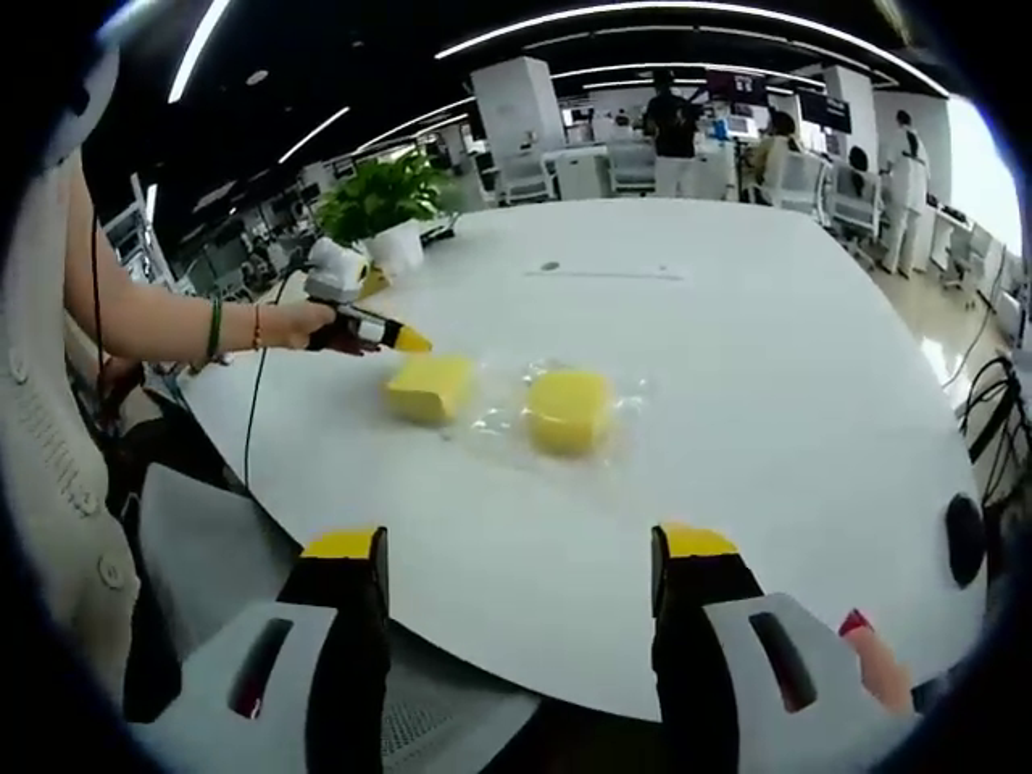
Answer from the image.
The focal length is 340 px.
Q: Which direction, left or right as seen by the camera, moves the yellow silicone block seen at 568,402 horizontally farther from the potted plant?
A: Right
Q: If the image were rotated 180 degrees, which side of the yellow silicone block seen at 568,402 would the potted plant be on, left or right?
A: Right
